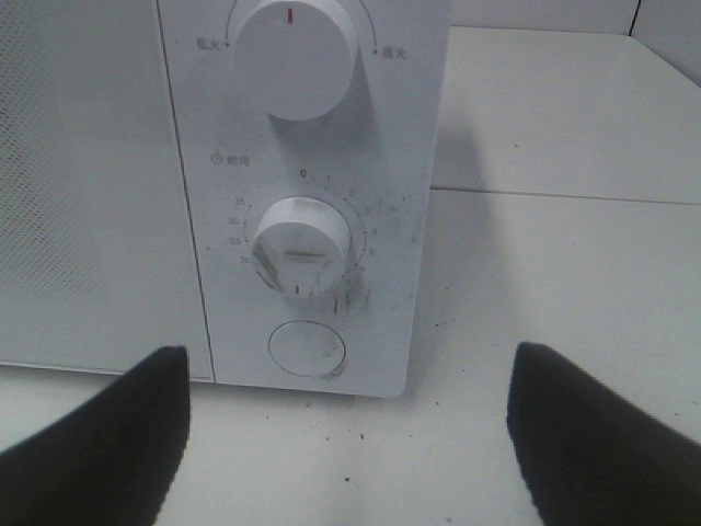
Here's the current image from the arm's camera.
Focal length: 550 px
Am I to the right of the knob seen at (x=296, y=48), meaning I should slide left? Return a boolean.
true
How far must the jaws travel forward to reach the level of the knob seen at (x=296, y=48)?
Still 7.1 cm.
